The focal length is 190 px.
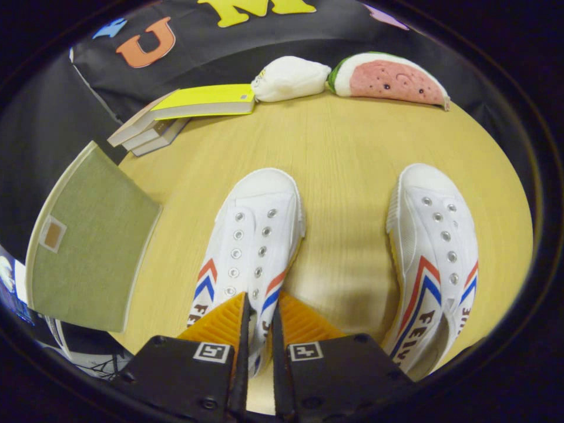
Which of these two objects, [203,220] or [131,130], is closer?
[203,220]

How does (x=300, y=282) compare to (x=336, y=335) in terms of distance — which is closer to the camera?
(x=336, y=335)

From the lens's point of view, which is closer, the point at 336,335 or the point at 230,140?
the point at 336,335

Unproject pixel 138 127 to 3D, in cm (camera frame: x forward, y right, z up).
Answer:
(32.3, -34.7, 24.9)

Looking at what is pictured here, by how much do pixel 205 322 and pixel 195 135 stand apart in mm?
476

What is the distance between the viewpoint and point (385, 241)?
16.2cm

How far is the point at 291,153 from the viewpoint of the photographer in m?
0.273

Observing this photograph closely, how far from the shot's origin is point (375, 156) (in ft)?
0.747

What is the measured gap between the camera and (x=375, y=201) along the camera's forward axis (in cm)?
19.0

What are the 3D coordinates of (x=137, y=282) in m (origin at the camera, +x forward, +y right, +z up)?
(0.201, -0.212, -0.123)

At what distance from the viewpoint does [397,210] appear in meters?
0.144

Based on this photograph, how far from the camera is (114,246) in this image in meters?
0.175

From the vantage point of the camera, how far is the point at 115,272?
16.8 centimetres

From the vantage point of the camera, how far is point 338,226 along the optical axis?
0.185 metres

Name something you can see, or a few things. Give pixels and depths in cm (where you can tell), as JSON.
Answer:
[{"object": "green storage box", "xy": [86, 246]}, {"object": "tabletop", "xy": [349, 147], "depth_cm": 25.0}]

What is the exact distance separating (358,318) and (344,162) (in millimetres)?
208

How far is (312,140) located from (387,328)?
297 mm

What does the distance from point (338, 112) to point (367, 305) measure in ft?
1.218
